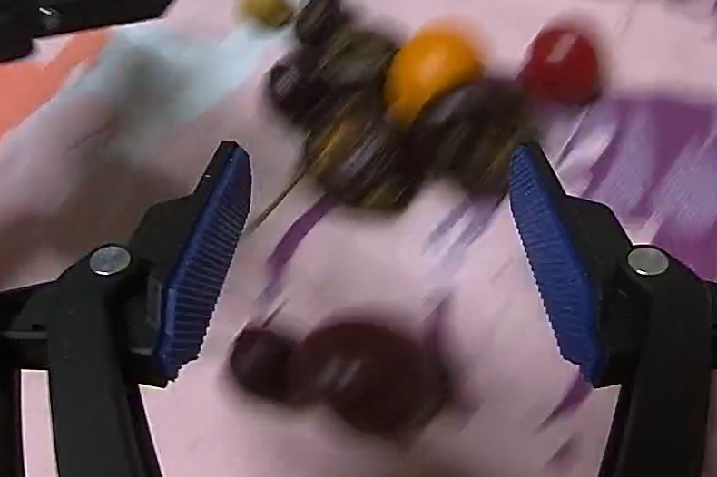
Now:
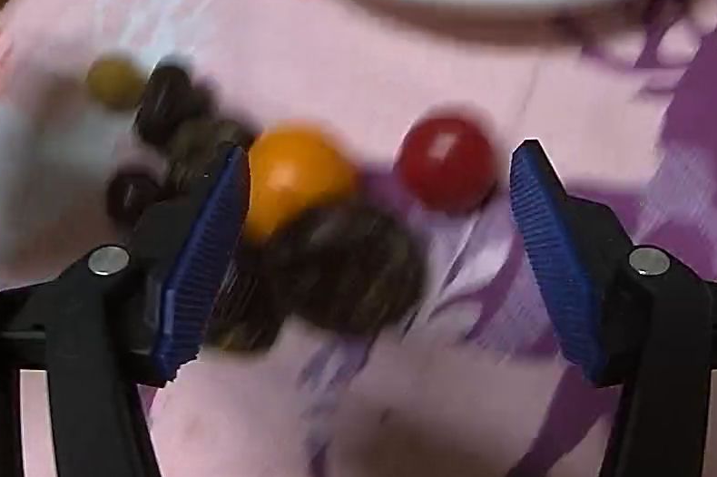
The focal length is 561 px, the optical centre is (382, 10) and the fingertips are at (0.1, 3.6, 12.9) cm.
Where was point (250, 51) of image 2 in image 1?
out of view
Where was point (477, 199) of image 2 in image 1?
[587, 97]
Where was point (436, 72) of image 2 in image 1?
[553, 2]
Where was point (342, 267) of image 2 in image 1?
[478, 138]
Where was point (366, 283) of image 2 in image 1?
[493, 155]
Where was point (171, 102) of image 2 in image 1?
[328, 13]
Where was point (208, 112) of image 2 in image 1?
[356, 25]
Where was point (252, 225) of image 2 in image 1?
[402, 108]
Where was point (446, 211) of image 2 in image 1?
[562, 102]
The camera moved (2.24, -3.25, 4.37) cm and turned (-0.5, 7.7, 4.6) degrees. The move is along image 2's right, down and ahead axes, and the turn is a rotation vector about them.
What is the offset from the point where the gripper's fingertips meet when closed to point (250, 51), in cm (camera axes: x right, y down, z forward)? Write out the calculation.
Match in image 1: out of view, so can't triangulate
Depth ≈ 22.8 cm
Right of the camera = (x - centre x) * depth / focal length = (250 - 382) * 22.8 / 561 = -5.4 cm
Down from the camera = (y - centre y) * depth / focal length = (51 - 10) * 22.8 / 561 = 1.7 cm
From the fingertips = (right, down, depth) - fingertips = (-5.4, 1.7, 22.8) - (0.1, 3.6, 12.9) = (-5.5, -1.9, 9.9) cm
Would closing now pinch that exact spot? no
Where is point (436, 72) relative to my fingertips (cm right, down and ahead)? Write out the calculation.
Match in image 1: (553, 2)
Lens distortion: small
Without the rotation = (553, 2) rotated by (0.5, -7.7, -4.6) degrees = (472, -13)
Disparity in y = -13 - 72 = -85 px
Pixels from centre = -13 - 10 = -23 px
Depth = (focal length * move down - pixels from centre * move ahead) / disparity = (561 * (-3.25) - (-23) * 4.37) / (-85) = (-1823.25 - (-100.51)) / (-85) = -1722.74 / (-85) = 20.3 cm
Right of the camera = (x - centre x) * depth / focal length = (436 - 382) * 20.3 / 561 = 2.0 cm
Down from the camera = (y - centre y) * depth / focal length = (72 - 10) * 20.3 / 561 = 2.2 cm
From the fingertips = (right, down, depth) - fingertips = (2.0, 2.2, 20.3) - (0.1, 3.6, 12.9) = (1.9, -1.4, 7.4) cm
Would closing now pinch that exact spot? no
